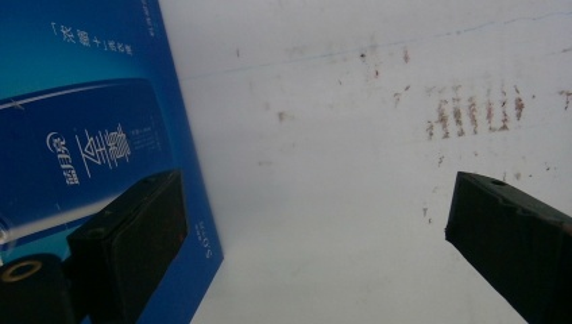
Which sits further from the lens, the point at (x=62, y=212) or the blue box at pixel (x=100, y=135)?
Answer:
The blue box at pixel (x=100, y=135).
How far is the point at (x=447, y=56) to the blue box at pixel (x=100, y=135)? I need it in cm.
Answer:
About 23.0 cm apart.
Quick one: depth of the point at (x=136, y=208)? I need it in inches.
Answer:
2.8 in, roughly.
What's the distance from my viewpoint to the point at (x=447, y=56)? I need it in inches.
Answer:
Roughly 8.5 in from the viewpoint.
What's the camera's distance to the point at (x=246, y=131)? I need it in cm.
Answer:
Roughly 23.9 cm from the viewpoint.
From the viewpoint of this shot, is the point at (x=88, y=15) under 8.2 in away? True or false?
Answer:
true
